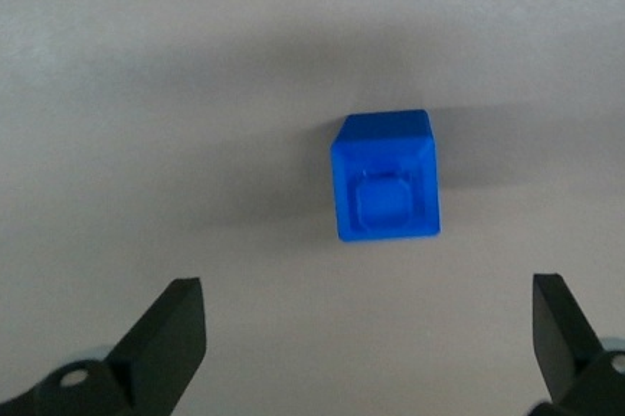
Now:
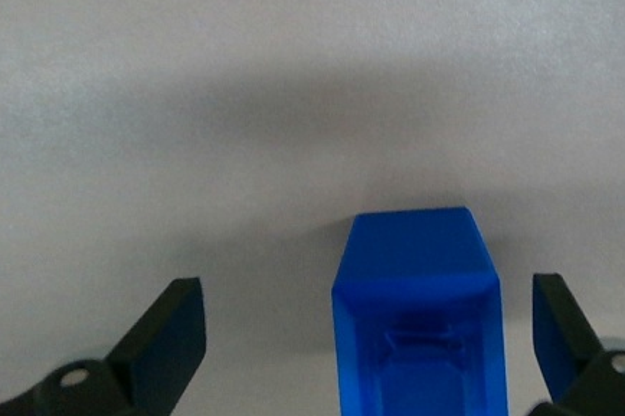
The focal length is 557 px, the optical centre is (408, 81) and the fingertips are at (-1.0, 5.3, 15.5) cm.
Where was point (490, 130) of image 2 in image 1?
[441, 55]
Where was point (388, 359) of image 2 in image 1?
[363, 180]
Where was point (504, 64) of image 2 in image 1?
[451, 8]
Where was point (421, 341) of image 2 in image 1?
[385, 175]
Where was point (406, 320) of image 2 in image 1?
[376, 164]
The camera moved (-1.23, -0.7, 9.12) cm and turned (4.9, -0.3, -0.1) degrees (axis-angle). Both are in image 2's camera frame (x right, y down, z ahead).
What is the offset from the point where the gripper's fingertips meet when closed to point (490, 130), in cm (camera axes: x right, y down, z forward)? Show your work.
Match in image 1: (441, 55)
Lens distortion: small
Without the rotation = (441, 55) rotated by (-4.9, 0.3, 0.1) degrees = (444, 103)
Disparity in x = 444 − 490 = -46 px
Pixels from centre = 444 − 408 = 36 px
Depth = (focal length × move right − pixels from centre × move ahead) ÷ disparity = (557 × (-1.23) − 36 × 9.12) ÷ (-46) = (-685.11 − 328.32) ÷ (-46) = -1013.43 ÷ (-46) = 22.0 cm
Right of the camera = (x − centre x) × depth ÷ focal length = (490 − 408) × 22.0 ÷ 557 = 3.2 cm
Down from the camera = (y − centre y) × depth ÷ focal length = (130 − 81) × 22.0 ÷ 557 = 1.9 cm
From the fingertips = (right, down, depth) − fingertips = (3.2, 1.9, 22.0) − (-1.0, 5.3, 15.5) = (4.2, -3.4, 6.5) cm
Between the fingers? no
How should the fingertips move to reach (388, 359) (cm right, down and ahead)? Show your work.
Match in image 1: (363, 180)
Lens distortion: small
Without the rotation = (363, 180) rotated by (-4.9, 0.3, 0.1) degrees = (365, 230)
Disparity in y = 230 − 359 = -129 px
Pixels from centre = 230 − 81 = 149 px
Depth = (focal length × move down − pixels from centre × move ahead) ÷ disparity = (557 × (-0.7) − 149 × 9.12) ÷ (-129) = (-389.9 − 1358.88) ÷ (-129) = -1748.78 ÷ (-129) = 13.6 cm
Right of the camera = (x − centre x) × depth ÷ focal length = (388 − 408) × 13.6 ÷ 557 = -0.5 cm
Down from the camera = (y − centre y) × depth ÷ focal length = (359 − 81) × 13.6 ÷ 557 = 6.8 cm
From the fingertips = (right, down, depth) − fingertips = (-0.5, 6.8, 13.6) − (-1.0, 5.3, 15.5) = (0.5, 1.5, -1.9) cm
Between the fingers? maybe
